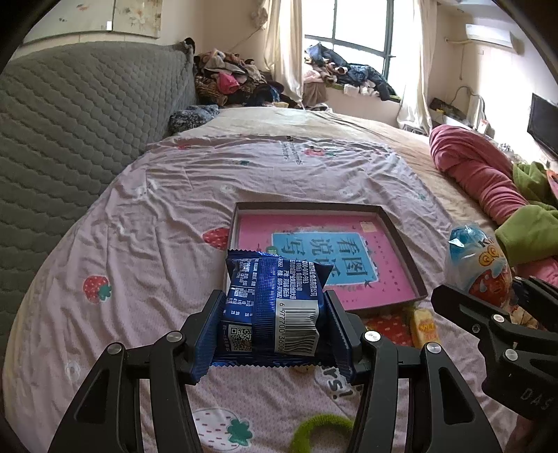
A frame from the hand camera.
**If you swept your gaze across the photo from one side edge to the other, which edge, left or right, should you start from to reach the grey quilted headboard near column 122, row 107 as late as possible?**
right

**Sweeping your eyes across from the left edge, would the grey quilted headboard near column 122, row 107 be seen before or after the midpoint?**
before

